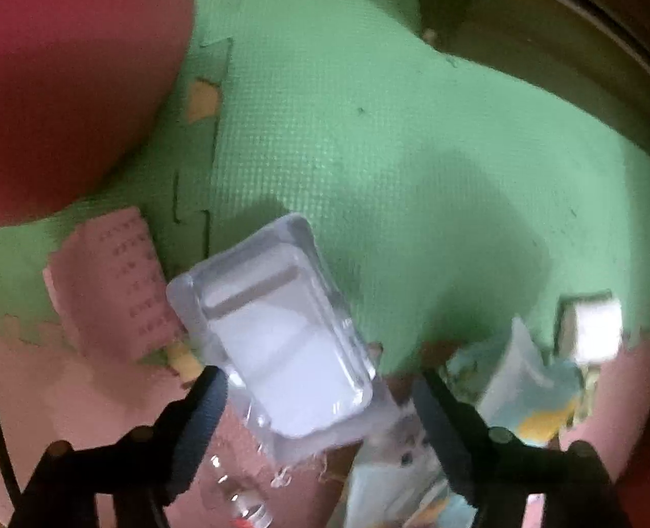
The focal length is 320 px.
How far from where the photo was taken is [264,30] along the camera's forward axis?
15.3 cm

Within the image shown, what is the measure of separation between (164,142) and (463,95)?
0.597 ft

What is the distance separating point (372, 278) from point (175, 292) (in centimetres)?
10.3

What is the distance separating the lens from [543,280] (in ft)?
0.577

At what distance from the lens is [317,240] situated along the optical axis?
0.545 ft

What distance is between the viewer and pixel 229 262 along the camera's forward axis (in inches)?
5.46

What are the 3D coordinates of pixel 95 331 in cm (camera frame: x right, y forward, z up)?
(-11.4, 12.3, -3.1)

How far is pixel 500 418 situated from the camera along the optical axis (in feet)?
0.470

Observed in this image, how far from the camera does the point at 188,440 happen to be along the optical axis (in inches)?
2.74

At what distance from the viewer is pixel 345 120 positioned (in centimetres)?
16.2

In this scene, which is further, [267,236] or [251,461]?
[251,461]

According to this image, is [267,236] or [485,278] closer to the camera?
[267,236]

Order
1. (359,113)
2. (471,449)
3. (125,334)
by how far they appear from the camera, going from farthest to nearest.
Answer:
(359,113) > (125,334) > (471,449)

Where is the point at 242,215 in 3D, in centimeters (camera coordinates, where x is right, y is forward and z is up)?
(-4.4, 16.3, 2.6)

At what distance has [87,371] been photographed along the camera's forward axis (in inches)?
6.47

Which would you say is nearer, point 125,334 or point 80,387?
point 125,334

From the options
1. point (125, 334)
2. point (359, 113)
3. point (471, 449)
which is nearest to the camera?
point (471, 449)

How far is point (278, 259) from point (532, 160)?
0.578 ft

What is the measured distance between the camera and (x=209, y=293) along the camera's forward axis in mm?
137

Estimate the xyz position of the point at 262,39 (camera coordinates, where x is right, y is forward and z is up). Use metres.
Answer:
(-0.037, 0.154, 0.139)

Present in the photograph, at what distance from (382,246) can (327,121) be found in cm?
7.5

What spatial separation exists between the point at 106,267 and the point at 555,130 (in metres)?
0.295

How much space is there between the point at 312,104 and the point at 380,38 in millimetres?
67
